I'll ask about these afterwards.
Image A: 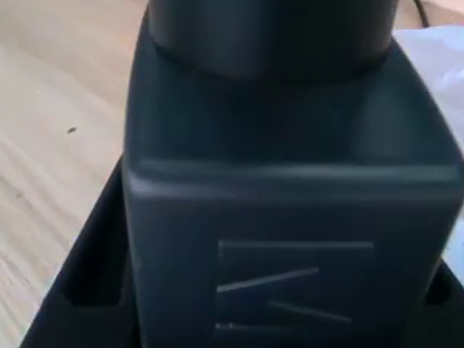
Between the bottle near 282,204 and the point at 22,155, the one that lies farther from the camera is the point at 22,155.
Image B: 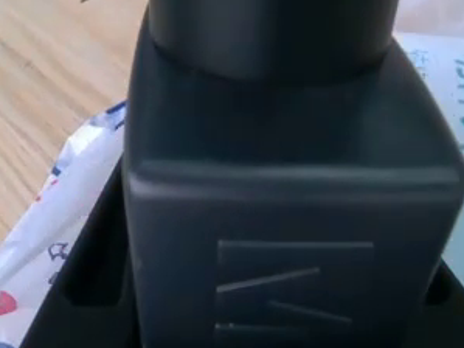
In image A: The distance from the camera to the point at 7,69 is 404 mm.
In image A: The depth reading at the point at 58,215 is 291 mm.
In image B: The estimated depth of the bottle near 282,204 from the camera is 54 mm.
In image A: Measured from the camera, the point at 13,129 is 347 mm away.
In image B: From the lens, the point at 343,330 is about 66 mm away.
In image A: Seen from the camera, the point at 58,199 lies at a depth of 300 mm.
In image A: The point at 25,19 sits 470 mm from the camera.
